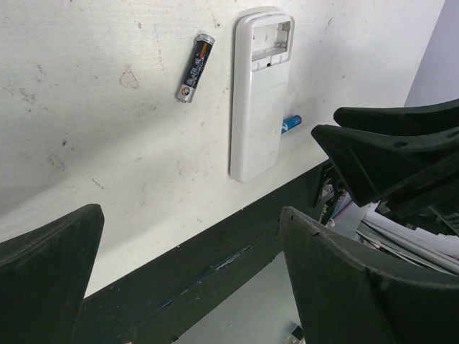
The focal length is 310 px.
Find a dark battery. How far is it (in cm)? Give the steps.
Position in the image: (194, 58)
Edge pixels: (183, 102), (206, 35)
Size in the image = √((206 − 183)² + (102 − 35)²) = 71 px
Actual size ≈ 4.3 cm
Distance = focal length × actual size / size in the image = 310 × 4.3 / 71 = 18.8 cm
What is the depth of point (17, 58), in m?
0.13
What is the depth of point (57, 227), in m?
0.11
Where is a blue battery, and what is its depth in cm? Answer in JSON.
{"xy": [291, 124], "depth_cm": 30.9}
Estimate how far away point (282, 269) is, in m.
0.50
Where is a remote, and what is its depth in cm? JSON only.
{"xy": [259, 100], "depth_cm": 23.5}
